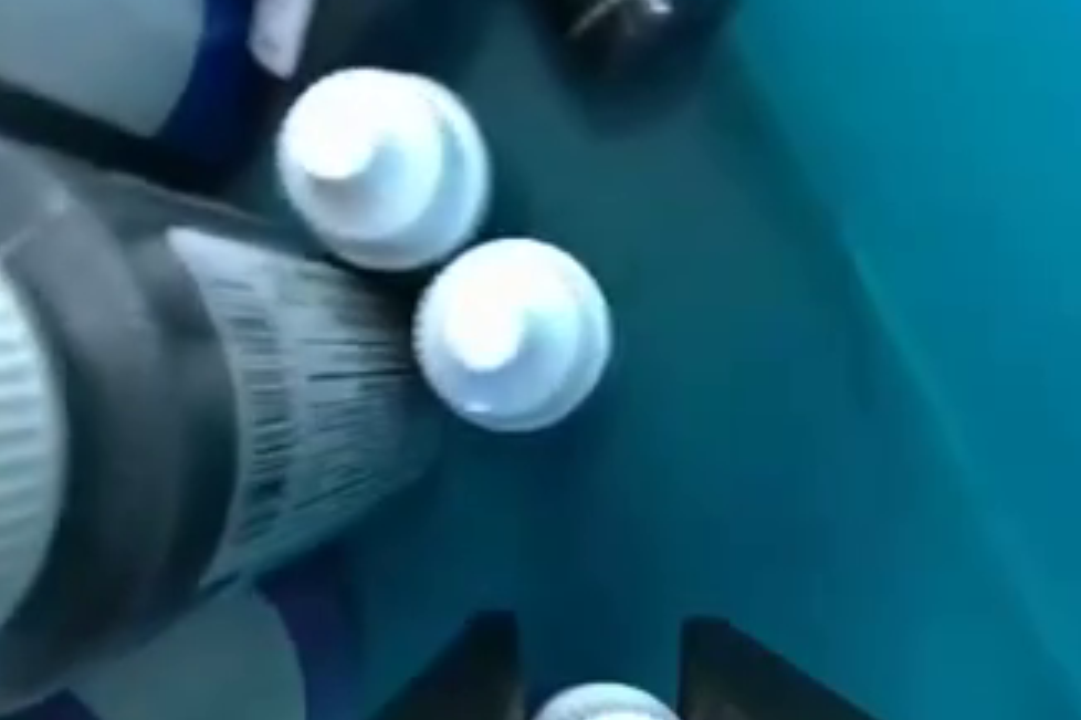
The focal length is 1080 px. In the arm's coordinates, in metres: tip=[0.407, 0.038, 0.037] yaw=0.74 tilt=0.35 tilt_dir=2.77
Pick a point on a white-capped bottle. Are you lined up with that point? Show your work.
White-capped bottle: at (512, 323)
Going straight down, the gripper lands at: (624, 675)
Gap right in the image ≈ -0.008 m
Gap up in the image ≈ 0.034 m
Image right, in the arm's axes = (cos(yaw), sin(yaw)) = (cos(0.74), sin(0.74)) = (0.738, 0.674)
Image up, in the arm's axes = (-sin(yaw), cos(yaw)) = (-0.674, 0.738)
Move = gap right * image right + gap up * image up = -0.008 * (0.738, 0.674) + 0.034 * (-0.674, 0.738) = (-0.029, 0.020) m
New position = tip + move = (0.407, 0.038) + (-0.029, 0.020) = (0.378, 0.058) m
Length of the move = sqrt((-0.029)^2 + 0.020^2) = 0.035 m
Lined up (within 0.02 m)? 0.035 >= 0.02, so no
